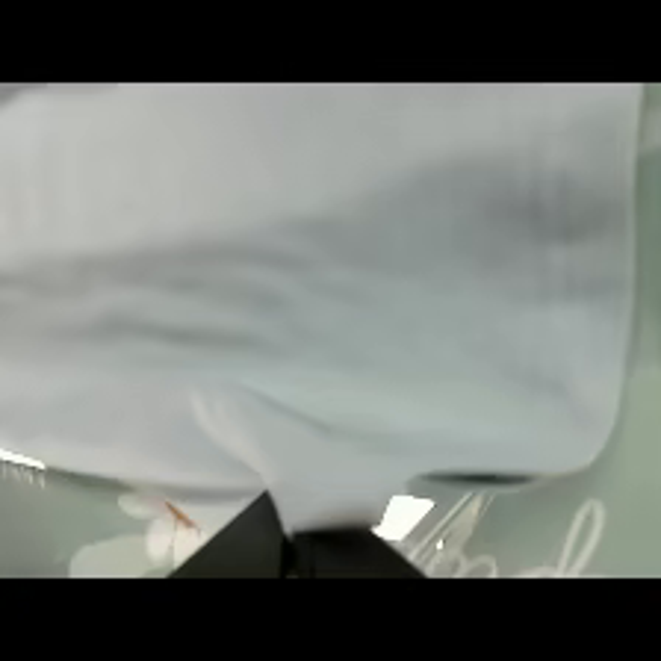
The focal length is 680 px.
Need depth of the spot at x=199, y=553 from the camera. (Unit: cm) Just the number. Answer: 14.1
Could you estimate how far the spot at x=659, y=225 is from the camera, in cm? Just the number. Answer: 16.8
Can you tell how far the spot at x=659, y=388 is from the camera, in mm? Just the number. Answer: 185
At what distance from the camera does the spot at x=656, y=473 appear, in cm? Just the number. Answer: 19.4
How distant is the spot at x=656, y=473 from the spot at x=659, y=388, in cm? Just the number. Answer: 2.7
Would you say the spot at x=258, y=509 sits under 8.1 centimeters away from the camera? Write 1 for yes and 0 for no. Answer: 0
